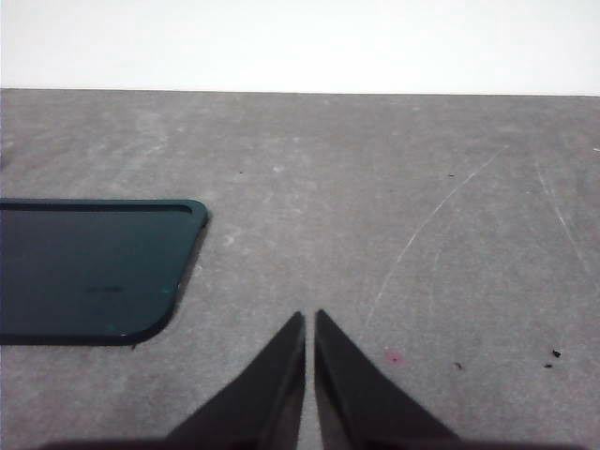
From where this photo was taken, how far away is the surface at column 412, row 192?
About 41.7cm.
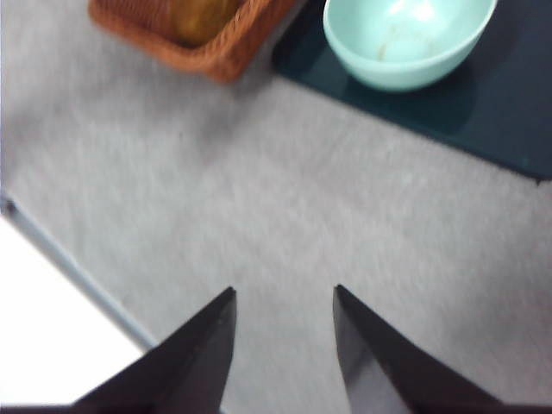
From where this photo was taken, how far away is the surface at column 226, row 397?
About 27.9cm.
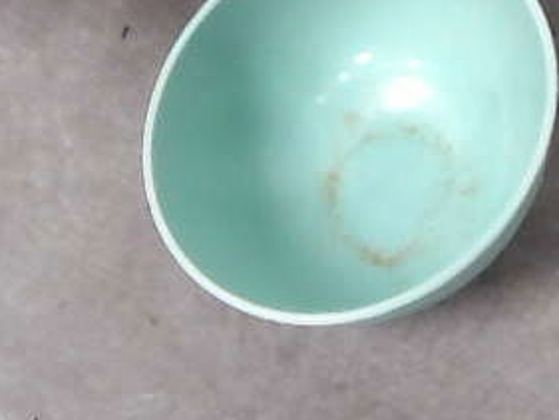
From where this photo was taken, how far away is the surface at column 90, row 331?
About 32.4cm.
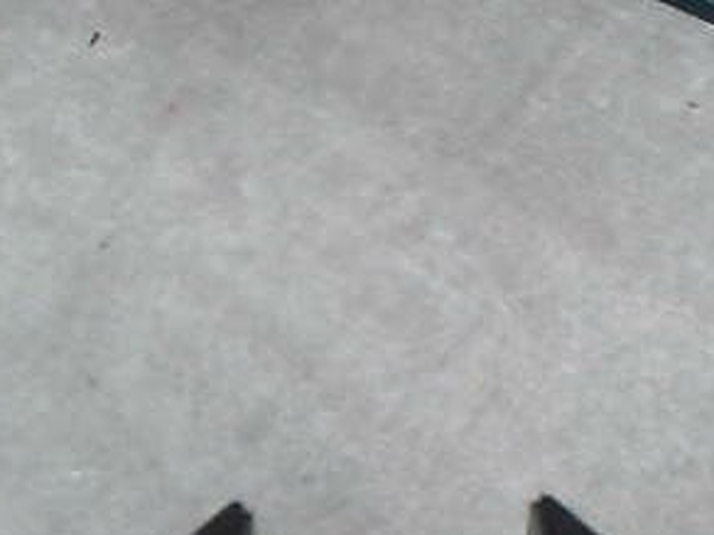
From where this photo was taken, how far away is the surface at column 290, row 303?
About 31.8cm.
